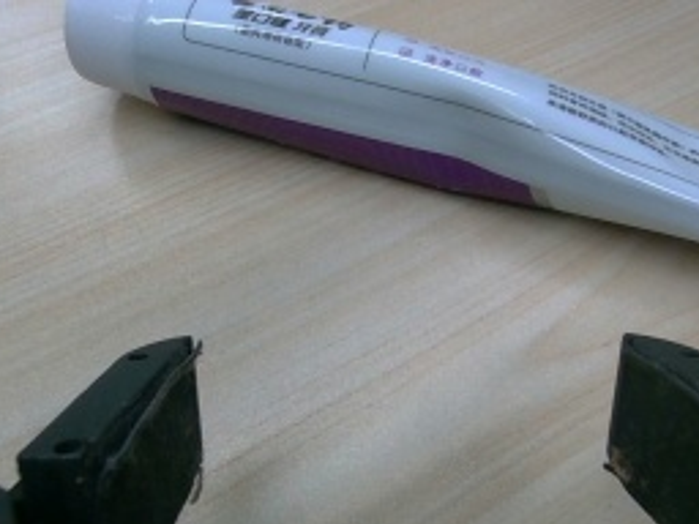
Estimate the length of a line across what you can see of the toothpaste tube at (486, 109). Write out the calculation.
Physical size ≈ 3.1 cm
Opposite edges: (463, 193), (499, 64)
Size in pixels = √((499 - 463)² + (193 - 64)²) = 134 px
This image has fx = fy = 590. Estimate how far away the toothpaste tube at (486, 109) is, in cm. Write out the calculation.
Depth = focal length · physical size / size in pixels = 590 · 3.1 / 134 = 13.6 cm
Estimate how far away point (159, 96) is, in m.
0.154
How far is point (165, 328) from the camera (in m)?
0.135
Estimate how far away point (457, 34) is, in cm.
18.9
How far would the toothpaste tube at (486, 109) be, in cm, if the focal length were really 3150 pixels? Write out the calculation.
Depth = focal length · physical size / size in pixels = 3150 · 3.1 / 134 = 72.9 cm
